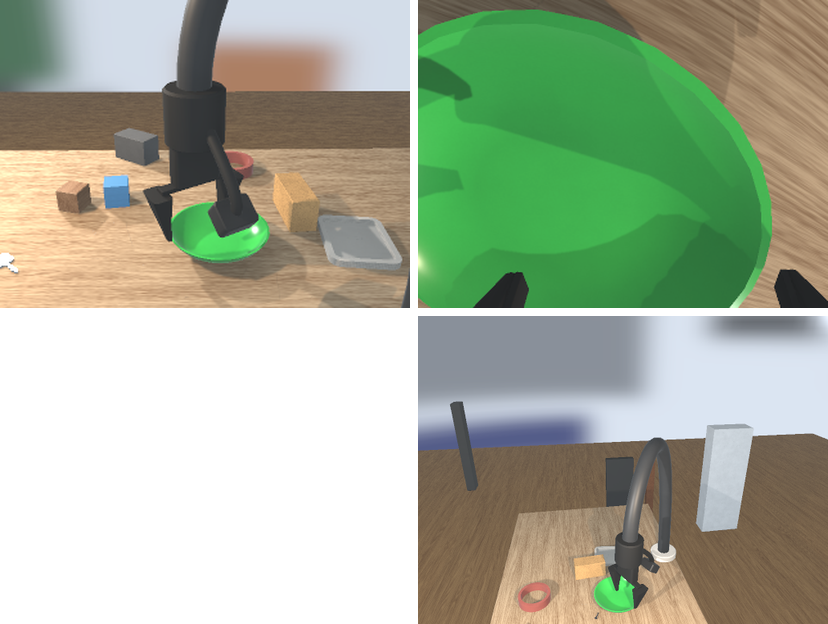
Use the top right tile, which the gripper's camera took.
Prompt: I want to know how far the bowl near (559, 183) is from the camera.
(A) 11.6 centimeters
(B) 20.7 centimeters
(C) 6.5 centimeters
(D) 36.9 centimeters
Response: (A) 11.6 centimeters

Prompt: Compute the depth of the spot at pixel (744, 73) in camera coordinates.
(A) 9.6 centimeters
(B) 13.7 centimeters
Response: (A) 9.6 centimeters

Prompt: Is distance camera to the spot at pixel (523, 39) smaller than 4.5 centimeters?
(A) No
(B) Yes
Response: (A) No

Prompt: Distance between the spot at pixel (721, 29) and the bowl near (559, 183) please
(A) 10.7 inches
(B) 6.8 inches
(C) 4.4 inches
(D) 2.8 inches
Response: (D) 2.8 inches

